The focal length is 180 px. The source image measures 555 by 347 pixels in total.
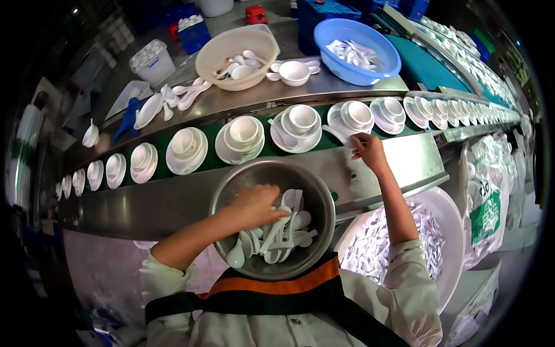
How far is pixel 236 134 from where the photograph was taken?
19.48 inches

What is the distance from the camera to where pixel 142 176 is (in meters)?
0.50

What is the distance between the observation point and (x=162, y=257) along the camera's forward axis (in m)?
0.23

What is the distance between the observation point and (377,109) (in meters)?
0.53

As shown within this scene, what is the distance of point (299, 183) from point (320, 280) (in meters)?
0.22

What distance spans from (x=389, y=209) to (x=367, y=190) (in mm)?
121

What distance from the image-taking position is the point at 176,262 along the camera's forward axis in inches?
9.50

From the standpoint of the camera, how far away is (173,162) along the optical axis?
505 mm

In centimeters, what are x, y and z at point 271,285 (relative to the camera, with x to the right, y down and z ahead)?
(-0.8, 20.3, 24.8)

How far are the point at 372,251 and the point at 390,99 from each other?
27.62 inches

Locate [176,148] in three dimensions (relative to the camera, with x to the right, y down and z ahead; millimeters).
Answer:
(-301, -48, 479)

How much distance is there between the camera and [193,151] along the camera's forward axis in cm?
49.9

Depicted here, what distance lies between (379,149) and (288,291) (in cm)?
33.9

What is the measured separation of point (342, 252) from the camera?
1.722 feet

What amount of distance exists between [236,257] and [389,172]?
14.29 inches

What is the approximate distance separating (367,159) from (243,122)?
1.157 ft

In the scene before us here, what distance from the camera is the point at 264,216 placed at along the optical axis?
295 millimetres

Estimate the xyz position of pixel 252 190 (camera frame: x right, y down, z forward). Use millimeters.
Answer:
(-42, 49, 318)
